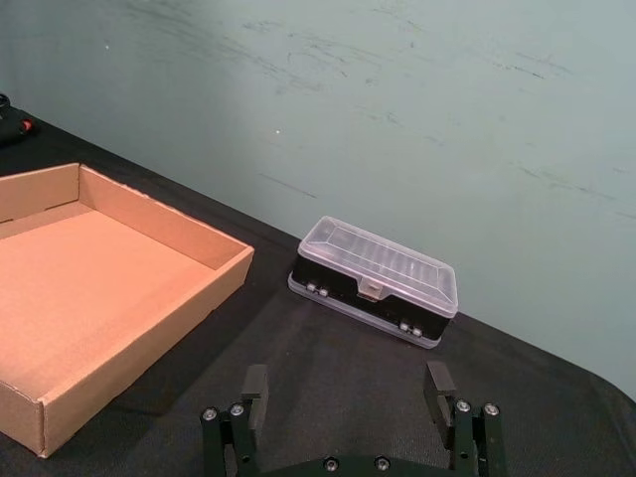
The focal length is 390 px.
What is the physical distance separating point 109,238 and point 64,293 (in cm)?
8.4

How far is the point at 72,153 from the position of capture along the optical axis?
0.482m

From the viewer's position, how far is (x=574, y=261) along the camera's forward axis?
0.626 meters

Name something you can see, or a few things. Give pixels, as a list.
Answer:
- clear-lidded plastic case [377,279]

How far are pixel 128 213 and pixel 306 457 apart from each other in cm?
27.6

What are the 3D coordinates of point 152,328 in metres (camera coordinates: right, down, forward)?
(-0.099, 0.053, 0.233)

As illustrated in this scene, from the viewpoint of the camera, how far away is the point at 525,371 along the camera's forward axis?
0.391 metres

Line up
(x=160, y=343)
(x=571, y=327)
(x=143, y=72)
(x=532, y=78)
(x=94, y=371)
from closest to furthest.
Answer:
(x=94, y=371) < (x=160, y=343) < (x=532, y=78) < (x=571, y=327) < (x=143, y=72)

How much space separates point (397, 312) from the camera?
360 mm

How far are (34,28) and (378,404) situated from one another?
102.5 centimetres

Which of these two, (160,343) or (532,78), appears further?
(532,78)

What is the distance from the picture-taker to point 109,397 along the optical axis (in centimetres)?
22.3

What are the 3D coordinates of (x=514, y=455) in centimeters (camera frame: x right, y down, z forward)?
(14.9, 16.4, 29.3)

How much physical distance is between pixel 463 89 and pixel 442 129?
0.065 meters

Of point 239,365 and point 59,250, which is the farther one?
point 59,250

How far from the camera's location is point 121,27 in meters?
0.760

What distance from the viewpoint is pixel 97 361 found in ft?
0.657

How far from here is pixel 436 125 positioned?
2.058ft
